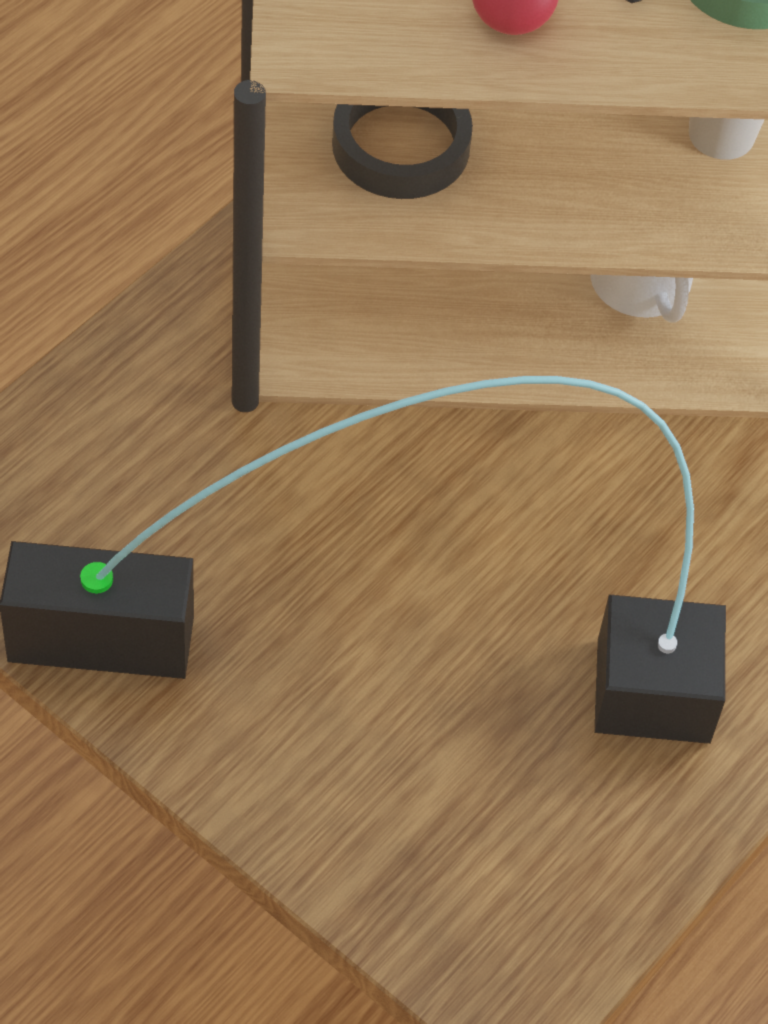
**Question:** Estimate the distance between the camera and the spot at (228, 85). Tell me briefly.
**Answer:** I'd estimate 295 centimetres.

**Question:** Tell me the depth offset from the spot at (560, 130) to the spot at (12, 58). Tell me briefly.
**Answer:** Roughly 113 centimetres.

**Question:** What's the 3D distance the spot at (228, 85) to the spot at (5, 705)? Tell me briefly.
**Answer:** Approximately 84 centimetres.

